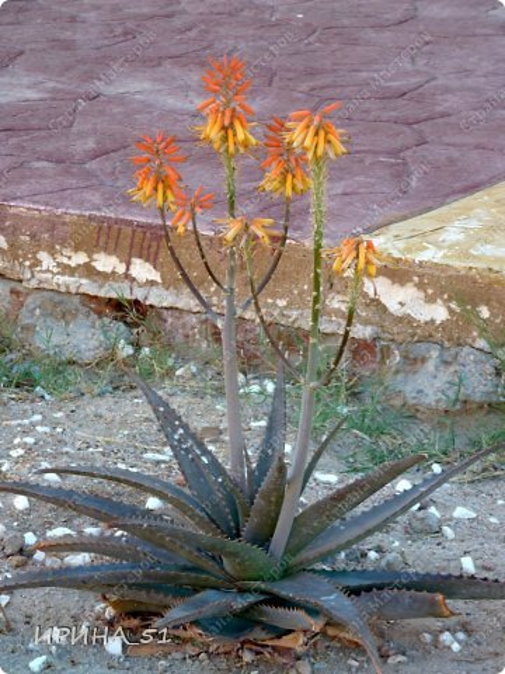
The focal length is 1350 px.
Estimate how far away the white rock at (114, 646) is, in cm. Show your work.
Opposite edges: (115, 635), (115, 656)
Physical span ≈ 4.2 cm
Span in pixels = 656 - 635 = 21 px
Depth = focal length · physical span / span in pixels = 1350 · 4.2 / 21 = 270.0 cm
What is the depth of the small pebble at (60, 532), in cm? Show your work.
Opposite edges: (45, 536), (74, 532)
Physical span ≈ 6.5 cm
Span in pixels = √((74 - 45)² + (536 - 532)²) = 29 px
Depth = focal length · physical span / span in pixels = 1350 · 6.5 / 29 = 302.6 cm
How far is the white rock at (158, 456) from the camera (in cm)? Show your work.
Opposite edges: (142, 456), (171, 459)
Physical span ≈ 7.4 cm
Span in pixels = √((171 - 142)² + (459 - 456)²) = 29 px
Depth = focal length · physical span / span in pixels = 1350 · 7.4 / 29 = 344.5 cm
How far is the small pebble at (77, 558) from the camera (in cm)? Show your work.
Opposite edges: (63, 559), (91, 559)
Physical span ≈ 6.1 cm
Span in pixels = 91 - 63 = 28 px
Depth = focal length · physical span / span in pixels = 1350 · 6.1 / 28 = 294.1 cm
